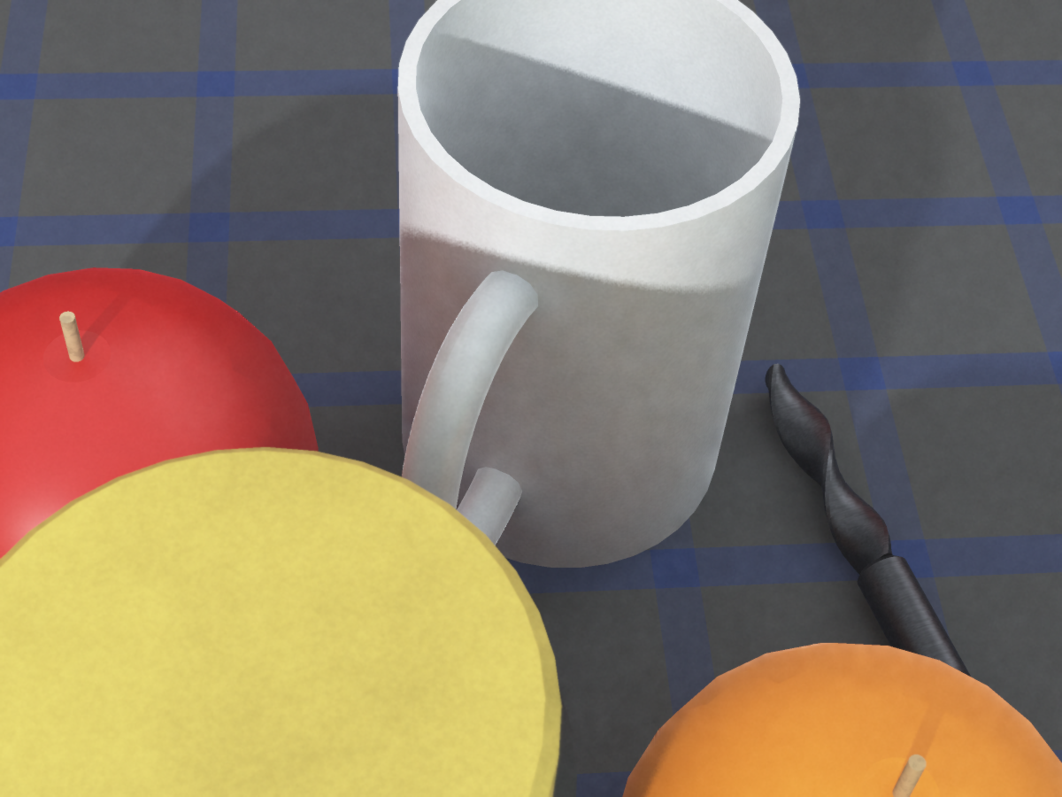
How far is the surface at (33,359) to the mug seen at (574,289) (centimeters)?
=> around 9.2 cm
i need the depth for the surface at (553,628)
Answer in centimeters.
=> around 34.5 cm
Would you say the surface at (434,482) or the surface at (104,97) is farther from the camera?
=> the surface at (104,97)
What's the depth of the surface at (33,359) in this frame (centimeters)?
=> around 29.0 cm
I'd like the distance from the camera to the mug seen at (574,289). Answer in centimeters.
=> around 28.5 cm
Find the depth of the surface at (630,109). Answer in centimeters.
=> around 33.9 cm
